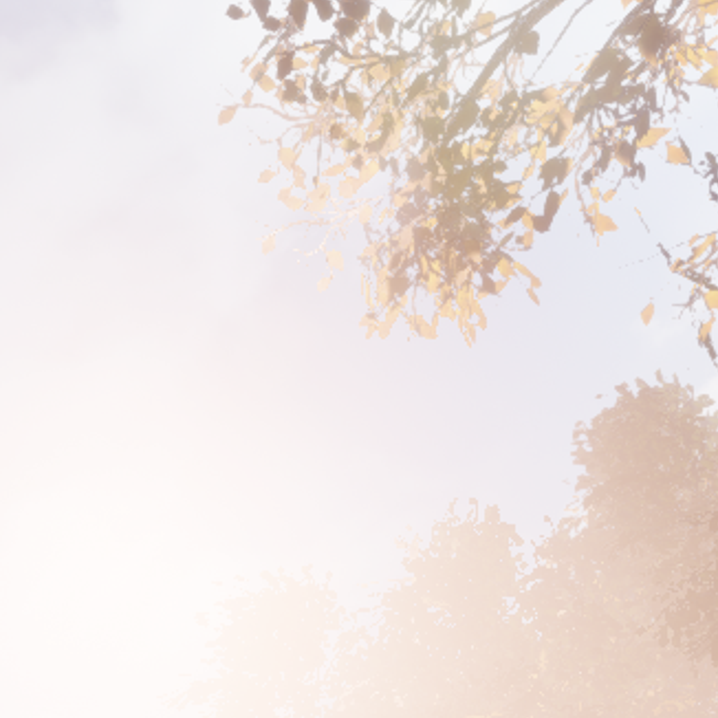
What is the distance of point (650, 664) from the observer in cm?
6162

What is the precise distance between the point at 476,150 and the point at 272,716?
6175cm

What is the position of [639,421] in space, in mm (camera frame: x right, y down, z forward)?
(20284, 4132, 53301)

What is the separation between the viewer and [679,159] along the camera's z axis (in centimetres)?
2301

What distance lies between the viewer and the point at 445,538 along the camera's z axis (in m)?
74.3

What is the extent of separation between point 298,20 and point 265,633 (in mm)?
64969

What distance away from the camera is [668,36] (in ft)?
61.6

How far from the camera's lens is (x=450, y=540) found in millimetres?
75241

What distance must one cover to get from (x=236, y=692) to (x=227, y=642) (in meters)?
5.99

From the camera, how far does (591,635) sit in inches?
2516

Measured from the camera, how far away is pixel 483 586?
67734 millimetres

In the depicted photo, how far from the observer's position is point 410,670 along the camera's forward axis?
206ft

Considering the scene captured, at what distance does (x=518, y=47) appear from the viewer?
19.6 m

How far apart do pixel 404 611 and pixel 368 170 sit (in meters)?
51.0

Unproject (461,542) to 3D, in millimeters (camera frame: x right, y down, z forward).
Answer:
(9762, 17301, 71736)

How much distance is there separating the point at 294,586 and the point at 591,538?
29.8m

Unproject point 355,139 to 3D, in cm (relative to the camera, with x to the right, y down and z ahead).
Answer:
(-12, -671, 2067)
